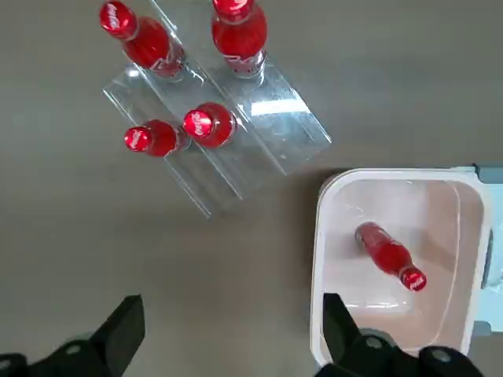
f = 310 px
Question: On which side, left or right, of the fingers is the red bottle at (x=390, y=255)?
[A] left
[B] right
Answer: [B] right

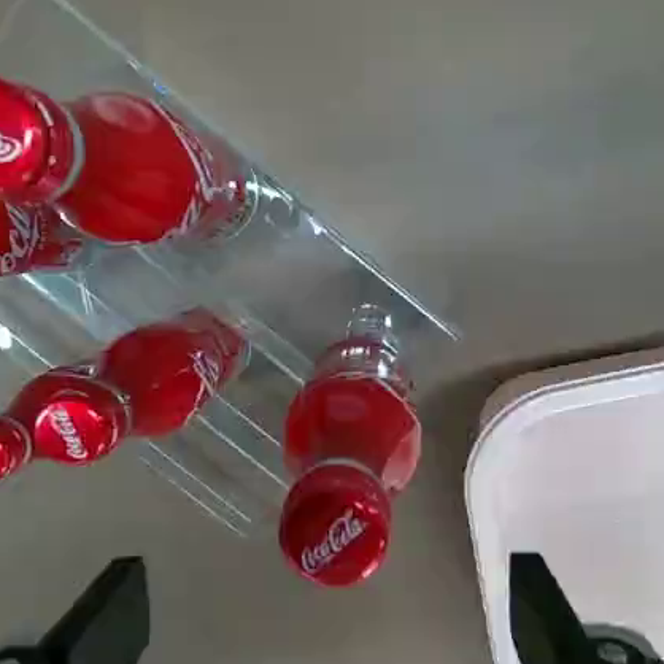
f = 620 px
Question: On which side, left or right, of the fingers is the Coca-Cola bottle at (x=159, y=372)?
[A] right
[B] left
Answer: [B] left

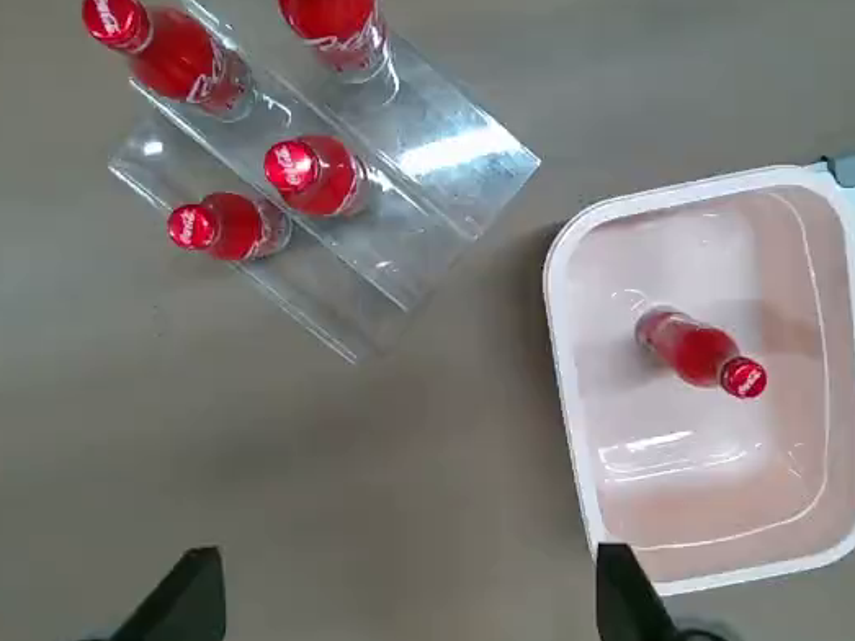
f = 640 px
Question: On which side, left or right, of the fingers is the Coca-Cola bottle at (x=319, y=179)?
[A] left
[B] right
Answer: [A] left

